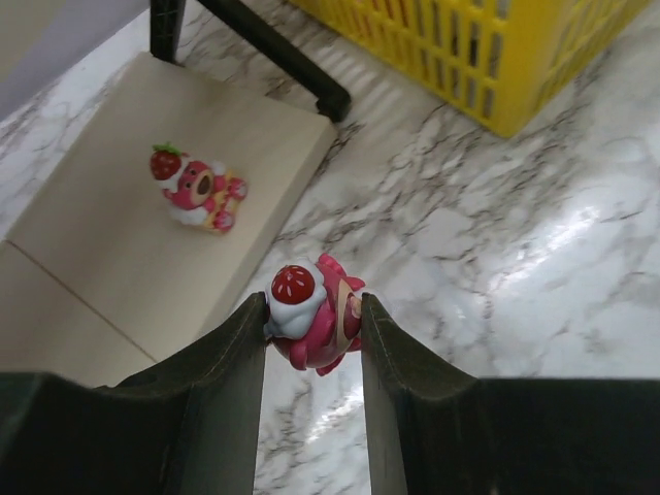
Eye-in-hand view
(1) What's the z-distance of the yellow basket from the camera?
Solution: About 241mm.
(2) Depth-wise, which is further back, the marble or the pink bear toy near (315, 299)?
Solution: The marble.
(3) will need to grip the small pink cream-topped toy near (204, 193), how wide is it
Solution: About 46mm.
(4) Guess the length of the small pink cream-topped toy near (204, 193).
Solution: About 68mm.
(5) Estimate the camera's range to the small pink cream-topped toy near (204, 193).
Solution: About 286mm.
